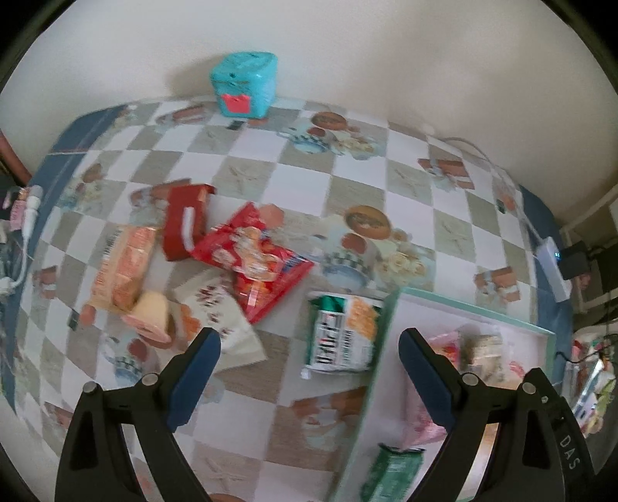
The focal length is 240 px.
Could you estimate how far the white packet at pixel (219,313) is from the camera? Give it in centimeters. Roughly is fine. Its depth is about 18 centimeters.
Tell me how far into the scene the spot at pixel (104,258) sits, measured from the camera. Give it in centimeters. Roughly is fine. Roughly 17 centimeters.
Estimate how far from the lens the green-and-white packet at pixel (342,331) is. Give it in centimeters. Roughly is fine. I'd estimate 18 centimeters.
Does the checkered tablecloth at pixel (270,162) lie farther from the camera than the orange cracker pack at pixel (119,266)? yes
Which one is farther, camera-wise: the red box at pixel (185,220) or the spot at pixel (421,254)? The spot at pixel (421,254) is further.
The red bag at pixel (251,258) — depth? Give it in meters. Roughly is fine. The red bag at pixel (251,258) sits about 0.18 meters away.
